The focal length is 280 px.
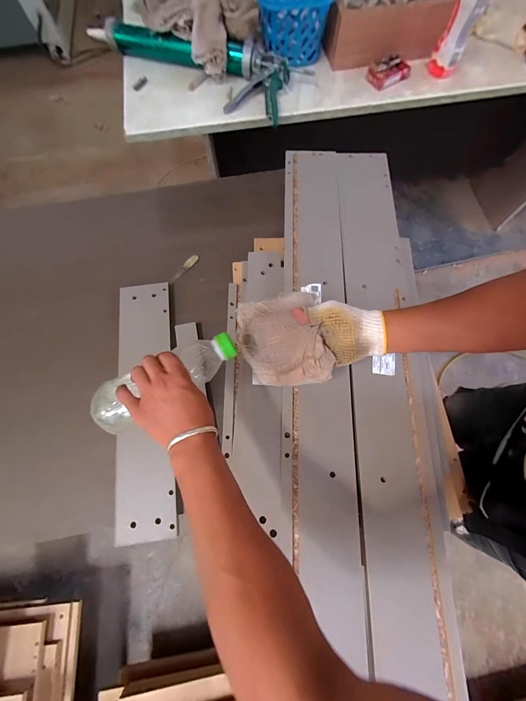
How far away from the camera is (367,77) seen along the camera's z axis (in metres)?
0.68

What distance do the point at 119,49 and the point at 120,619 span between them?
1722 millimetres

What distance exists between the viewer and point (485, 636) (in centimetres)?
97.6

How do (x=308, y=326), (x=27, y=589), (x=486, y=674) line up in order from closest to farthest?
(x=308, y=326), (x=486, y=674), (x=27, y=589)

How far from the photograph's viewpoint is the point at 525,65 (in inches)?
27.45

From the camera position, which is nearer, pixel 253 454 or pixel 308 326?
pixel 308 326

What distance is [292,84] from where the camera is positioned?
673 millimetres

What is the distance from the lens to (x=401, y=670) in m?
0.47

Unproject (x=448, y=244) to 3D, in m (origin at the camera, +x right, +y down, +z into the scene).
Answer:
(0.912, -0.522, 1.399)

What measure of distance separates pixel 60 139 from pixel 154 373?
2215 mm

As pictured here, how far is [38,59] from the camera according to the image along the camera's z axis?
1746 millimetres

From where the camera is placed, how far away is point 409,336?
1.284 ft

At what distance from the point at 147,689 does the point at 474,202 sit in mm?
2291

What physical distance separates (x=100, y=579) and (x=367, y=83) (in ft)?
5.69

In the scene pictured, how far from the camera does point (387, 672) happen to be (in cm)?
47.3

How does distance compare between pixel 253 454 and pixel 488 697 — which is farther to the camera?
pixel 488 697

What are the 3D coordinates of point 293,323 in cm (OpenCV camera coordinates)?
(4.7, -4.2, 43.9)

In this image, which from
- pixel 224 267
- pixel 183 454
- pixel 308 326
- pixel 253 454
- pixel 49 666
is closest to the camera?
pixel 183 454

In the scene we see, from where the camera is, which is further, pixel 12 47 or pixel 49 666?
pixel 12 47

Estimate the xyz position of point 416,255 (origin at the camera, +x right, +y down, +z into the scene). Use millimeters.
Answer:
(746, -462, 1381)

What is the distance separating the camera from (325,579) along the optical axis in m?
0.41

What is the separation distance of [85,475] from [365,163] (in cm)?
92.4

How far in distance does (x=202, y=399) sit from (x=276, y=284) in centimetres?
31.9
